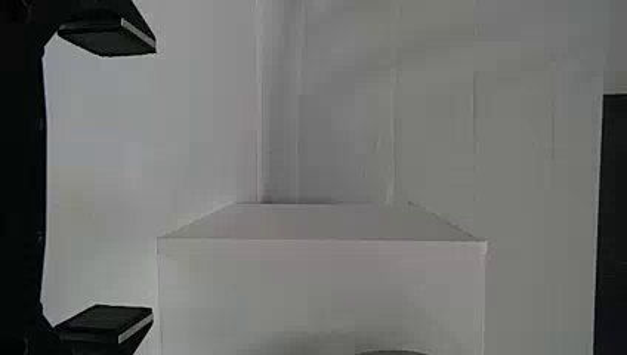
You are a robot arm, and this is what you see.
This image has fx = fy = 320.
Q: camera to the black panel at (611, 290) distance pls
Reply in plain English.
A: Estimated at 95.8 cm.
